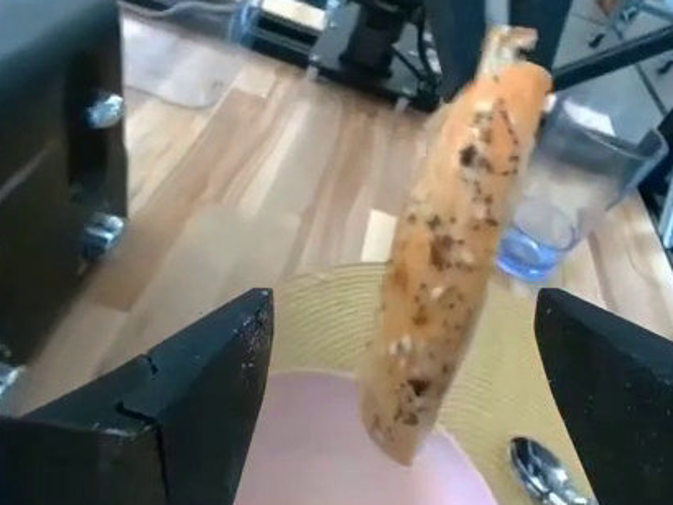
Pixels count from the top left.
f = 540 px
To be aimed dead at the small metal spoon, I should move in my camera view down.
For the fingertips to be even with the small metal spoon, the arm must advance 6.0 inches.
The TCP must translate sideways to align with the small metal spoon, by 3.8 inches to the right.
